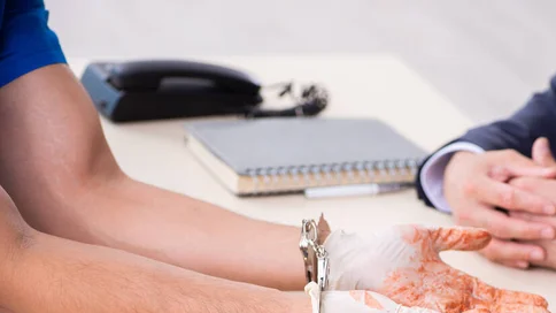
<question>Which is closest to the camera between the black telephone near 185,92 and the blood-stained glove near 423,270?</question>
<answer>blood-stained glove</answer>
<question>What's the z-distance of the metal handcuff chain near 315,275 from the camera in mm? Just the number.</question>
<answer>1079</answer>
<question>Does the spiral notebook near 302,153 lie beyond 3300mm of the camera?</question>
<answer>no</answer>
